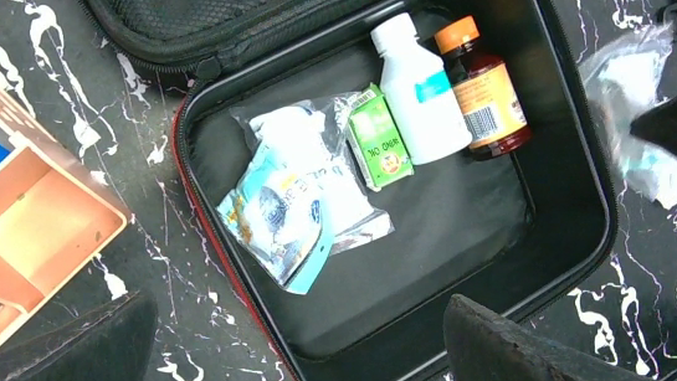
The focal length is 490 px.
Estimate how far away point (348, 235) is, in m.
0.358
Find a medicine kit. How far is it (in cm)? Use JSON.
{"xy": [266, 21], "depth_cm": 25.6}
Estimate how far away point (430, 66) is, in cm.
32.7
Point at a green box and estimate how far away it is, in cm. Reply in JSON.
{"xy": [374, 137], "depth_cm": 34.3}
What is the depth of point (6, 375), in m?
0.080
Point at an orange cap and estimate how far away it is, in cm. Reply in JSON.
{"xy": [462, 31], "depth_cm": 34.1}
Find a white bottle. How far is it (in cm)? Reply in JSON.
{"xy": [415, 83], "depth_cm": 32.8}
